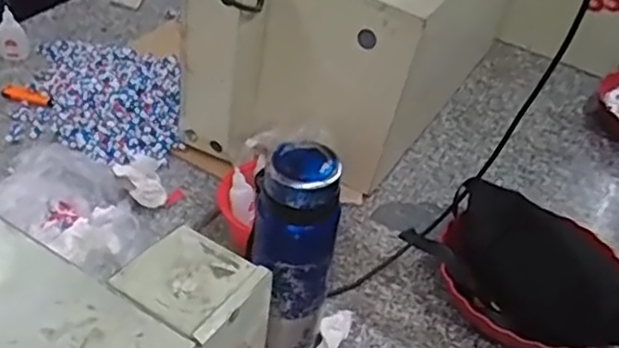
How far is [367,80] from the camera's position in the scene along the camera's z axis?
89.0cm

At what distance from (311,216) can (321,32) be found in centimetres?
36.4

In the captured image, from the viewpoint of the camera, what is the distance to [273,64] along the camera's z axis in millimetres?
923

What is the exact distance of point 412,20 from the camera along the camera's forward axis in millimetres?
809

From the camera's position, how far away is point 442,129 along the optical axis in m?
1.15

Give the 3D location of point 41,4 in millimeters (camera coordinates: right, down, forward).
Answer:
(-647, -403, 1607)

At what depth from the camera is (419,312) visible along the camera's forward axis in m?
0.82

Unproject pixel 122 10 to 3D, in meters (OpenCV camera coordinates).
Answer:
(-0.378, -0.324, 1.347)

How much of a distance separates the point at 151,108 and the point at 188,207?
185 millimetres

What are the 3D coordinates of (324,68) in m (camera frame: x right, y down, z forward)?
(0.020, -0.139, 0.904)

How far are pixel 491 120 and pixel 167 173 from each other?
0.58m

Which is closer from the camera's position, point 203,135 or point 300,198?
point 300,198

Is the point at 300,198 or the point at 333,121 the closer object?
the point at 300,198

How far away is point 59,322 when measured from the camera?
40.3cm

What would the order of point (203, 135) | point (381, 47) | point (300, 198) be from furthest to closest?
1. point (203, 135)
2. point (381, 47)
3. point (300, 198)

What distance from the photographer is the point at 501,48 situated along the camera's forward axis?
55.37 inches

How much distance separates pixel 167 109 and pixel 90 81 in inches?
5.37

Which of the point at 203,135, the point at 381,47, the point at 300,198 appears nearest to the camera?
the point at 300,198

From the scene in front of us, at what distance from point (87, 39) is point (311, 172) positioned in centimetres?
81.9

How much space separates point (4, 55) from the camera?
1.16 m

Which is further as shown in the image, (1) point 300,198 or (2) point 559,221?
(2) point 559,221

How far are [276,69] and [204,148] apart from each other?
166 millimetres

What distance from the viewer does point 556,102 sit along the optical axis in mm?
1272
